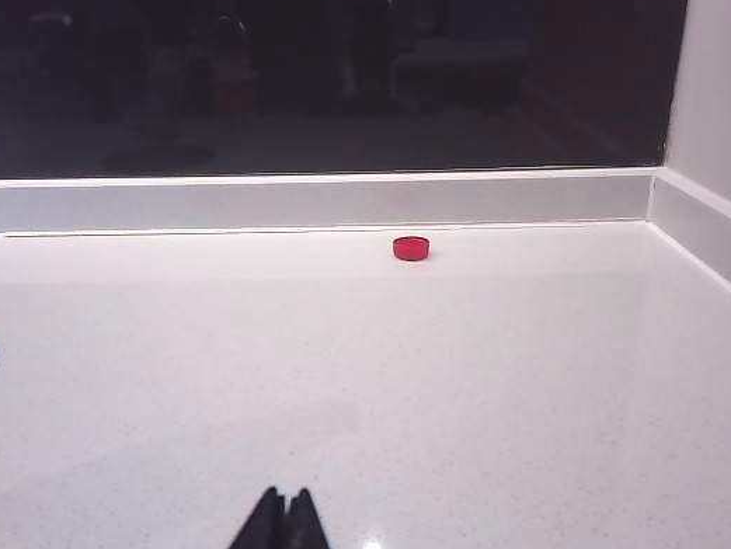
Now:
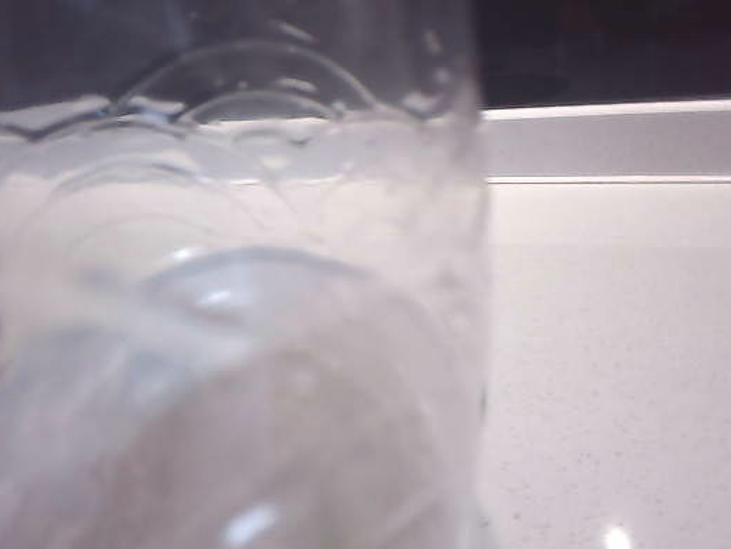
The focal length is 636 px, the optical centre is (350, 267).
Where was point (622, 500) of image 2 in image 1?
[35, 423]
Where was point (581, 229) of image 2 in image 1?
[150, 263]
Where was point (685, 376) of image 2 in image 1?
[136, 353]
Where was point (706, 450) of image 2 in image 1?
[111, 391]
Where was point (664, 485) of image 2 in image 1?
[68, 412]
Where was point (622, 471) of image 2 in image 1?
[49, 408]
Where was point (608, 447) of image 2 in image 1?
[51, 397]
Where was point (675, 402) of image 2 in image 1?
[116, 368]
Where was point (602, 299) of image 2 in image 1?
[123, 310]
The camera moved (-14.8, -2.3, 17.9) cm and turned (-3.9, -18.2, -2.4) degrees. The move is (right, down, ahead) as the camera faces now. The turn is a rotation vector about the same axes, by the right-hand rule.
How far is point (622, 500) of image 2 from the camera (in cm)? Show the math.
Same point in image 1: (35, 423)
Lens distortion: small
With the camera's turn undone = (35, 423) rotated by (3.9, 18.2, 2.4) degrees = (257, 357)
Disparity in x = 257 - 622 = -365 px
Pixels from centre = 257 - 350 = -93 px
Depth = (focal length * move right - pixels from centre * move ahead) / disparity = (636 * (-14.8) - (-93) * 17.9) / (-365) = (-9412.8 - (-1664.7)) / (-365) = -7748.1 / (-365) = 21.2 cm
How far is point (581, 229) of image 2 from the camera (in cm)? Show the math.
Same point in image 1: (150, 263)
Lens distortion: small
With the camera's turn undone = (150, 263) rotated by (3.9, 18.2, 2.4) degrees = (359, 217)
Disparity in x = 359 - 581 = -222 px
Pixels from centre = 359 - 350 = 9 px
Depth = (focal length * move right - pixels from centre * move ahead) / disparity = (636 * (-14.8) - 9 * 17.9) / (-222) = (-9412.8 - 161.1) / (-222) = -9573.9 / (-222) = 43.1 cm
